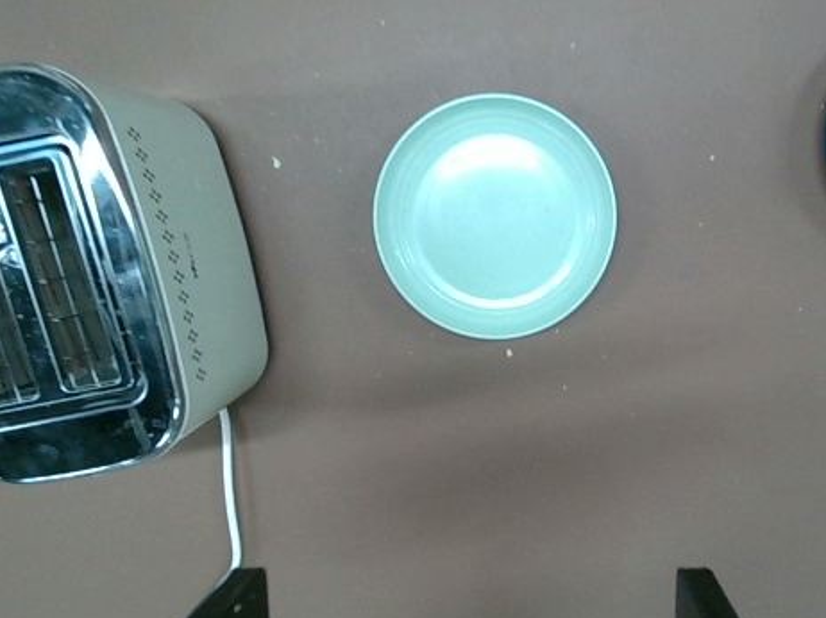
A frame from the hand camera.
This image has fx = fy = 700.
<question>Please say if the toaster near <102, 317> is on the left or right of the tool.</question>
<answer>left</answer>
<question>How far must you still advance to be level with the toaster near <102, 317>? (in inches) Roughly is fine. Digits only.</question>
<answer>10</answer>
